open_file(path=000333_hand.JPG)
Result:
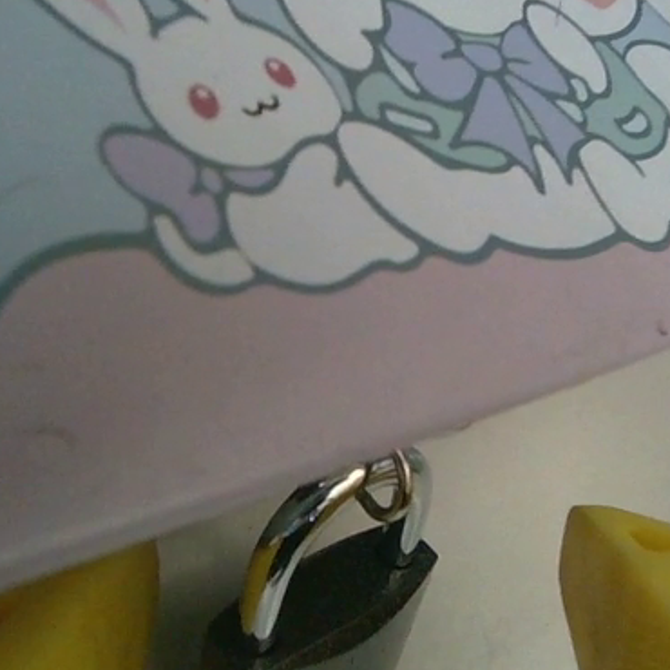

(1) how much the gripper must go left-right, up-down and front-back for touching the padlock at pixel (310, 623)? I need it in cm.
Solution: left by 0.6 centimeters, then down by 0.6 centimeters, then back by 0.8 centimeters
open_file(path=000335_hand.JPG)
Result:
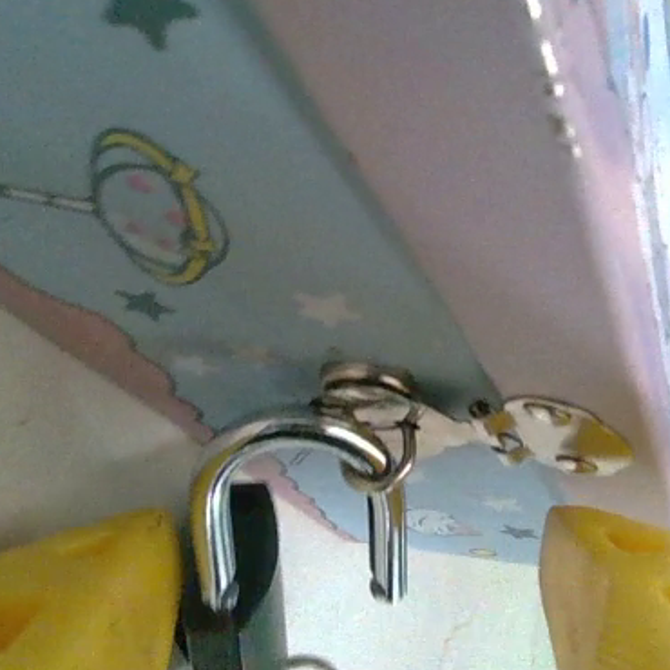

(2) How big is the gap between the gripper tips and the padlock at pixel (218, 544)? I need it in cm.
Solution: 1.8 centimeters
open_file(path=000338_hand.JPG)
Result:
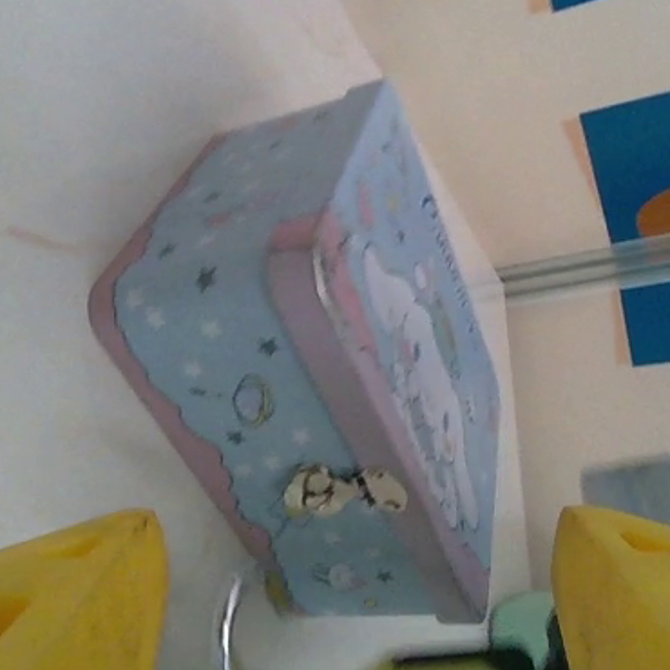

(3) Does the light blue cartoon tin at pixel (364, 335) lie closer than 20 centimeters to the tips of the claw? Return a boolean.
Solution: true
